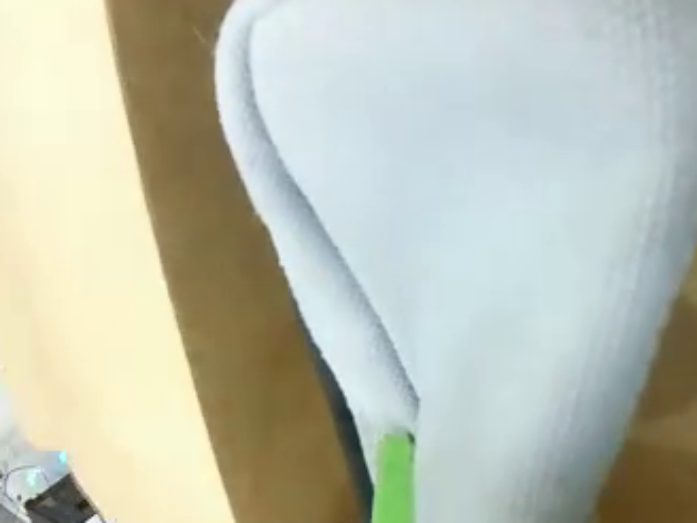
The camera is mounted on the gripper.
[request] distance camera the surface at [262, 370]
1. 199 mm
2. 393 mm
[reply] 1.
[request] The surface at [659, 398] or the surface at [536, 468]: which one is nearer the camera?
1. the surface at [659, 398]
2. the surface at [536, 468]
[reply] 2.
[request] The surface at [659, 398] and the surface at [693, 137]: distance?
1. 155 mm
2. 99 mm
[reply] 1.
[request] What's the distance to the surface at [608, 24] from the camera position?
1. 259 mm
2. 69 mm
3. 107 mm
4. 167 mm
[reply] 2.
[request] What is the direct line distance between the surface at [536, 468] and the surface at [49, 334]?
1. 222 mm
2. 72 mm
3. 126 mm
[reply] 1.
[request] From this vantage point, how far off is the surface at [49, 334]?
1. 528 mm
2. 262 mm
[reply] 2.
[request] depth of the surface at [693, 137]
1. 102 mm
2. 69 mm
3. 151 mm
[reply] 2.
[request] Could you estimate how far the surface at [43, 92] is from the camera?
1. 108 mm
2. 35 mm
3. 189 mm
4. 61 mm
[reply] 3.
